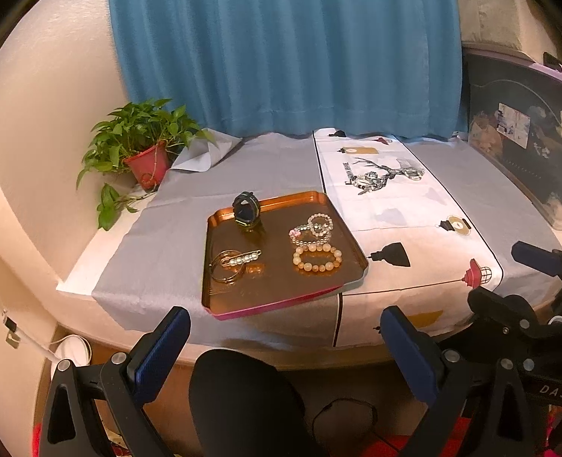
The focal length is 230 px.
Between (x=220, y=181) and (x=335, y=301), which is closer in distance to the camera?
(x=335, y=301)

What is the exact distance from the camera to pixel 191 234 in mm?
458

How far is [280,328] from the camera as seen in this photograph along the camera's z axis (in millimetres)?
337

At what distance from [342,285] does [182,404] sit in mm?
771

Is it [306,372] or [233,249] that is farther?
[306,372]

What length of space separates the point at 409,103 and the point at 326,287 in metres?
0.69

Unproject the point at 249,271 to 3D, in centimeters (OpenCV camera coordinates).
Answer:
(-5.1, 6.8, 36.2)

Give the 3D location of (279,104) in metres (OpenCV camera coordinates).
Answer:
(-0.007, -0.445, 0.739)

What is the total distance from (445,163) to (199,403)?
83.2cm

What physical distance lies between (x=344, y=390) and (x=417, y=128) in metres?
0.93

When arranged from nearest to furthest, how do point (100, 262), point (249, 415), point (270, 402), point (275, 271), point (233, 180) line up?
point (249, 415), point (270, 402), point (275, 271), point (100, 262), point (233, 180)

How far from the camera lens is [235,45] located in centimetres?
56.4

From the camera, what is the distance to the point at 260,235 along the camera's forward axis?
1.390 ft

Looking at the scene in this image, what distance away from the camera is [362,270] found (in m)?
0.33

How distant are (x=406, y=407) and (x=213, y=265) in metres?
0.73

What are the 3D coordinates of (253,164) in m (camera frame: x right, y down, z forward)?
(-0.082, -0.193, 0.675)

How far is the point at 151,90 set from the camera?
2.138ft

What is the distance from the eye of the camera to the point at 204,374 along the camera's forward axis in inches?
9.53

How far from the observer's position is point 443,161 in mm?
585

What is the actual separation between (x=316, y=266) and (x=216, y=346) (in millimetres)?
265

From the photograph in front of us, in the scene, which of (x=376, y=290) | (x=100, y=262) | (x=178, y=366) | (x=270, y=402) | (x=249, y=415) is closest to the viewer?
(x=249, y=415)

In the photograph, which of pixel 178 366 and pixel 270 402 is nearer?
pixel 270 402

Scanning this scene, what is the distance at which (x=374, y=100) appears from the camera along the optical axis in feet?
2.13
